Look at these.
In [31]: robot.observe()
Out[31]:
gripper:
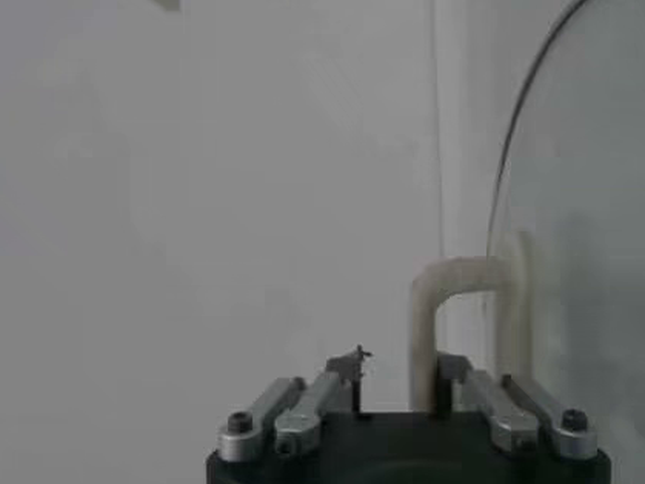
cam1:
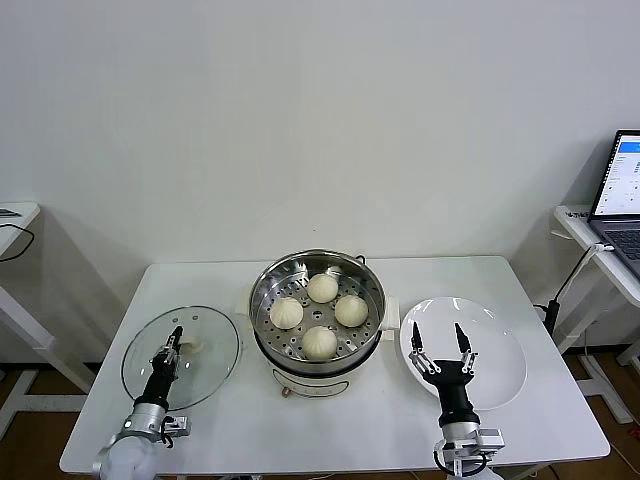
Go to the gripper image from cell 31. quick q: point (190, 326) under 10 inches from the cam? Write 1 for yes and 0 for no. 0
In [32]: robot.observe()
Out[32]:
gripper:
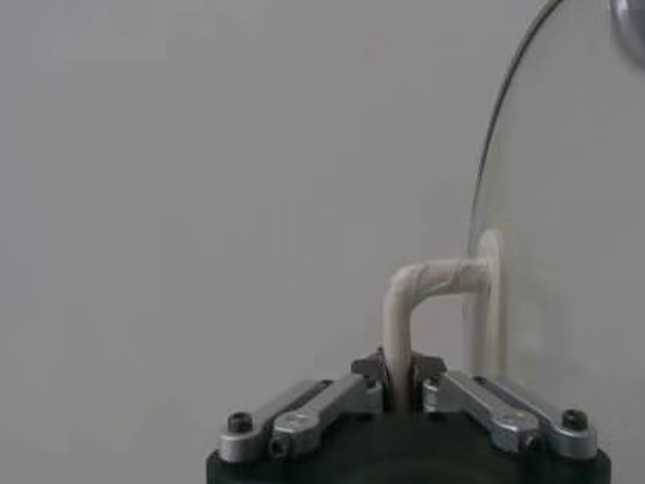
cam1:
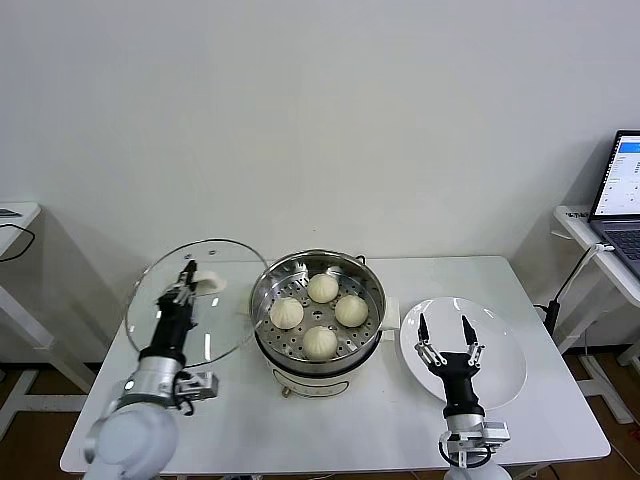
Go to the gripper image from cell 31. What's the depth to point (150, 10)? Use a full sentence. By my estimate, point (150, 10) is 20.1 inches from the camera.
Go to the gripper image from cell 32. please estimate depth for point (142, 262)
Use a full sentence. Point (142, 262) is at a depth of 22.9 inches.
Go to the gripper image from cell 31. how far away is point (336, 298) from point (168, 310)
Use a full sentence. The Euclidean distance from point (168, 310) to point (336, 298) measures 6.8 inches.
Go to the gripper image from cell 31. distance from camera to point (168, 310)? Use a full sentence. Along the camera's viewing axis, point (168, 310) is 21.1 inches out.
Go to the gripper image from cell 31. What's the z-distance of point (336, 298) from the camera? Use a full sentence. The distance from the camera to point (336, 298) is 21.0 inches.
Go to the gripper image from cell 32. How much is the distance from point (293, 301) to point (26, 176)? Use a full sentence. A straight line from point (293, 301) to point (26, 176) would be 12.9 inches long.
